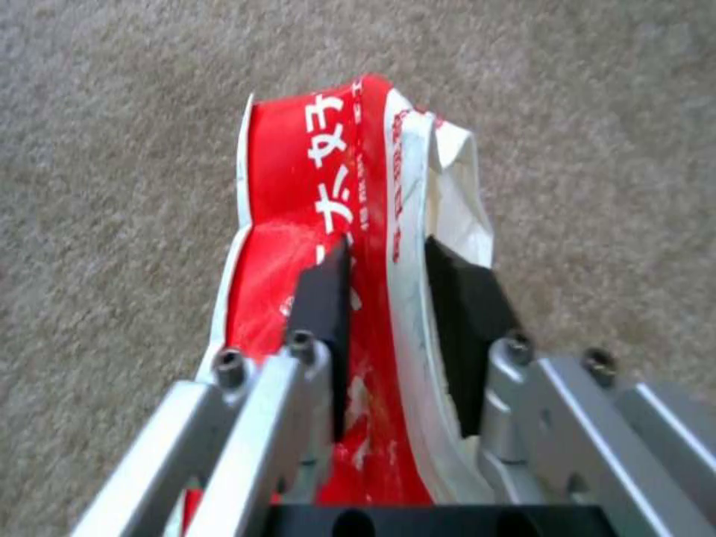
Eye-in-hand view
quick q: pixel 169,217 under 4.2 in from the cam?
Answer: no
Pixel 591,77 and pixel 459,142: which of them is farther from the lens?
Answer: pixel 591,77
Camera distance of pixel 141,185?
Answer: roughly 7.0 in
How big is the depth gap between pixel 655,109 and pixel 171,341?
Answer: roughly 1.0 in
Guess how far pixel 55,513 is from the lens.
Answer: roughly 5.2 in
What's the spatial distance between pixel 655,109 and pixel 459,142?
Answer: roughly 5.0 in
